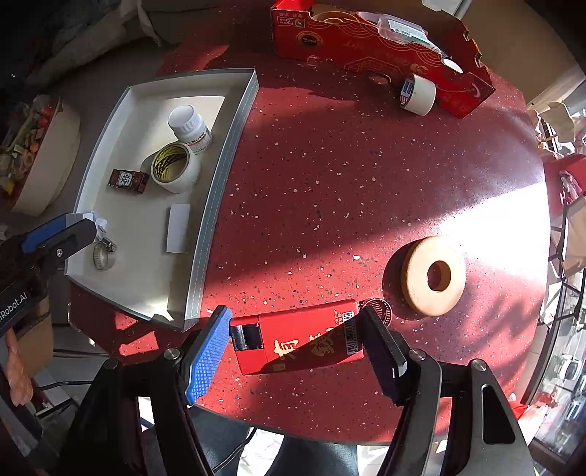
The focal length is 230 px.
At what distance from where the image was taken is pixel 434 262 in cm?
21.2

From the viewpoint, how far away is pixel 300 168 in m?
0.222

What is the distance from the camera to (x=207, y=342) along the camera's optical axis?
0.081 metres

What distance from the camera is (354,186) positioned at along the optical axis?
0.721 feet

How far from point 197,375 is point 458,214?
0.289 metres

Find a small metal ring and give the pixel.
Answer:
(381, 309)

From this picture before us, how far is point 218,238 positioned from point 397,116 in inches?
10.19

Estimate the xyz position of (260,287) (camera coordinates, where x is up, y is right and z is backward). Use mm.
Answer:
(-36, -34, -214)

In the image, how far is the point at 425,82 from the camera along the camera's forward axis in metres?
0.175

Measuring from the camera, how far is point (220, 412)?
0.203 m

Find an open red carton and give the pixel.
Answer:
(366, 44)

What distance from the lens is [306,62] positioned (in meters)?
0.232

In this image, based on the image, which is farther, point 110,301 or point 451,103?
point 451,103

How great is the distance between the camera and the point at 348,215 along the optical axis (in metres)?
0.217

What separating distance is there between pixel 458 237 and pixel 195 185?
30.4cm

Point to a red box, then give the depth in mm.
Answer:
[300, 341], 108 mm

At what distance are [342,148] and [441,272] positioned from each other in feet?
0.576

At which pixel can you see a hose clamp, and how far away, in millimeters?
(103, 253), 211 millimeters

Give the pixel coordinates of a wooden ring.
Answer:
[434,275]

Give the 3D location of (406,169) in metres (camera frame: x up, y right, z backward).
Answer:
(0.091, 0.126, -0.221)

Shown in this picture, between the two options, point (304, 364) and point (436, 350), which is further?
point (436, 350)

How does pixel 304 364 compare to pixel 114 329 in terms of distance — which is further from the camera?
pixel 114 329

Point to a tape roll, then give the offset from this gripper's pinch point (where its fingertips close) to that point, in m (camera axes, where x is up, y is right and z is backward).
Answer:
(419,95), offset (0.213, 0.141, -0.054)
